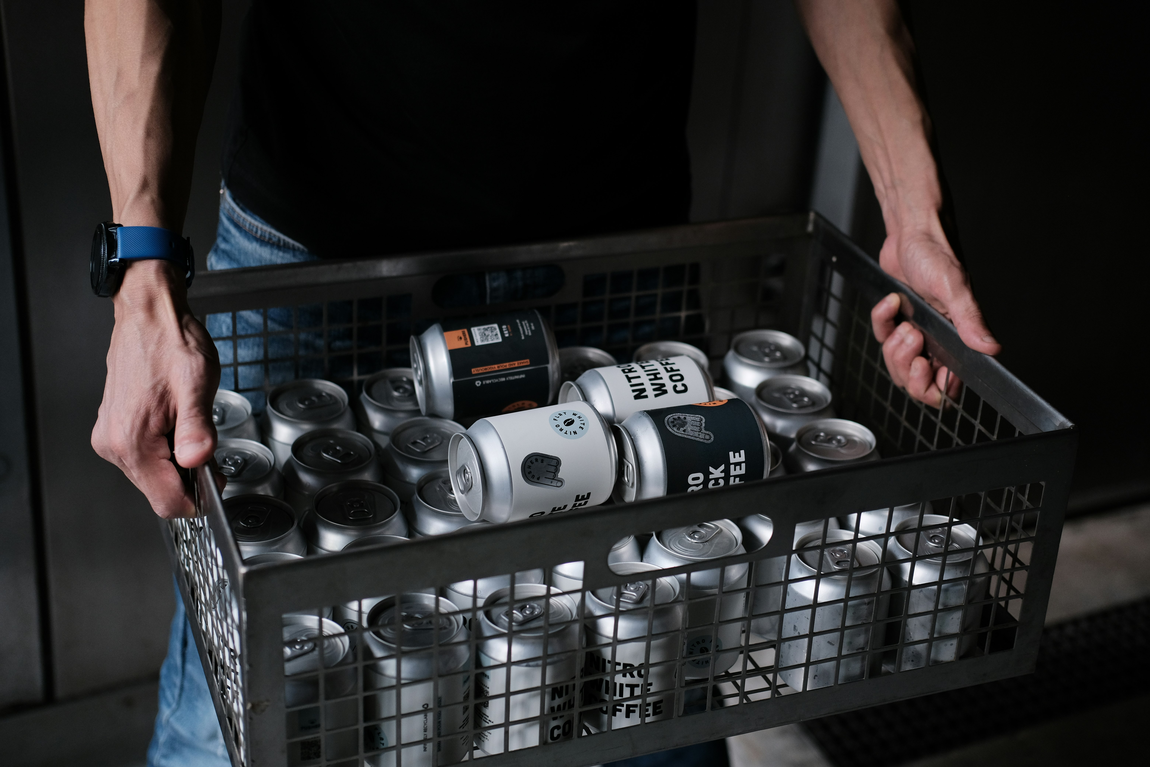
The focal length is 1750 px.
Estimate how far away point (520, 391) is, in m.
1.242
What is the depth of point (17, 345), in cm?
163.9
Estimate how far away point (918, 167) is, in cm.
132.0
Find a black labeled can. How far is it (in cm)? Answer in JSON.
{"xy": [485, 366], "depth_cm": 123.2}
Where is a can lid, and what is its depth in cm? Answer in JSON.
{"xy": [414, 622], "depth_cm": 104.4}
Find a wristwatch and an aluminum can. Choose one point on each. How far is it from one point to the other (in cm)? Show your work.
Wristwatch: at (135, 250), depth: about 108.5 cm
Aluminum can: at (533, 463), depth: about 109.0 cm
Offset in the image plane: about 28.1 cm
Depth offset = 109.0 - 108.5 = 0.5 cm
Straight-line distance = sqrt(offset in the image plane^2 + depth offset^2) = sqrt(28.1^2 + 0.5^2) = 28.1 cm
